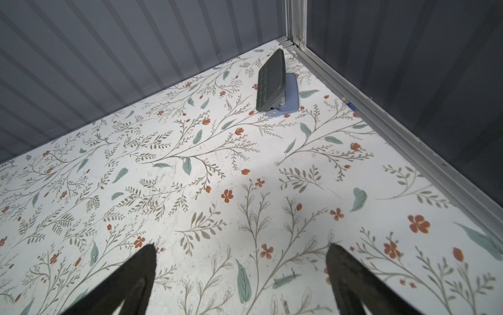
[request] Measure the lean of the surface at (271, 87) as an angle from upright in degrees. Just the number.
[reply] 55
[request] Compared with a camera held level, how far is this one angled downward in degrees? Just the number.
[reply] 52
